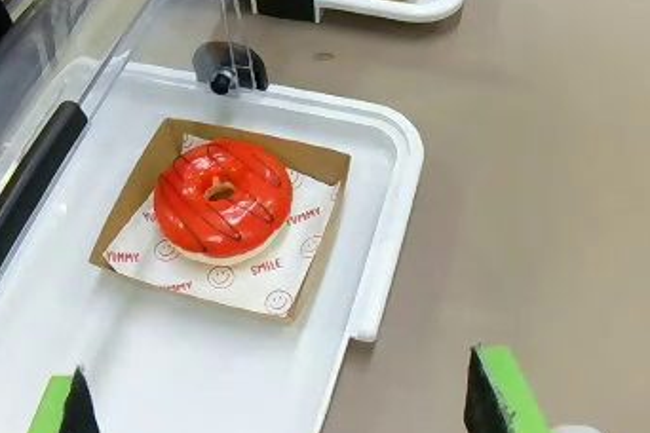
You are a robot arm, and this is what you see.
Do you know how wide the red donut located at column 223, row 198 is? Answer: 9 centimetres
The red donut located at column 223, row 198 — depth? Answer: 45 centimetres
